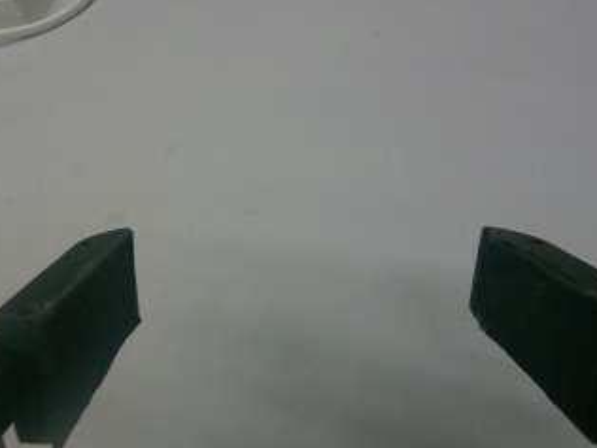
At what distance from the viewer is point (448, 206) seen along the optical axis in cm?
15.8

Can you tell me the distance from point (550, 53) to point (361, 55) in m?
0.091

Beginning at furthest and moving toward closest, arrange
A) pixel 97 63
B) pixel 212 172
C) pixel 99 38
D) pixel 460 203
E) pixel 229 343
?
pixel 99 38 > pixel 97 63 > pixel 212 172 > pixel 460 203 > pixel 229 343

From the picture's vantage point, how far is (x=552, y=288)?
0.251ft

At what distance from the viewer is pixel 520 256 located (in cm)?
8.4

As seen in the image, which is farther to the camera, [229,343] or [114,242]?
[229,343]

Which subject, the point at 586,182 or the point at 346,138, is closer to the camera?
the point at 586,182

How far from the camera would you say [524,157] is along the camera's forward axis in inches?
6.67

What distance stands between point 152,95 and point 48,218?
0.092 meters

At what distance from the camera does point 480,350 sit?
0.124m

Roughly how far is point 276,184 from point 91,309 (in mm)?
111

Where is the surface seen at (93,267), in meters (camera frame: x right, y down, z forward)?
(-0.037, 0.008, 0.071)

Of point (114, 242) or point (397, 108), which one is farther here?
point (397, 108)

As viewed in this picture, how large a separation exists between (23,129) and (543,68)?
272 mm

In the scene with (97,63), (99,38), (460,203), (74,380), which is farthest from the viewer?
(99,38)

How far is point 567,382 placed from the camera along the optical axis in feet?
0.246

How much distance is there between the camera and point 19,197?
0.184 metres

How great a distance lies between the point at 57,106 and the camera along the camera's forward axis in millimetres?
229

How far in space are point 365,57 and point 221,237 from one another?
13.3 centimetres

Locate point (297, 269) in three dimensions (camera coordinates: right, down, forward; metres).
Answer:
(-0.001, 0.016, 0.147)

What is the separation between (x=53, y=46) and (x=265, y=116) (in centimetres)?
19.4

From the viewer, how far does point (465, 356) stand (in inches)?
4.87

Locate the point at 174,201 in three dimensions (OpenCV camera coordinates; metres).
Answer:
(-0.053, -0.010, 0.173)
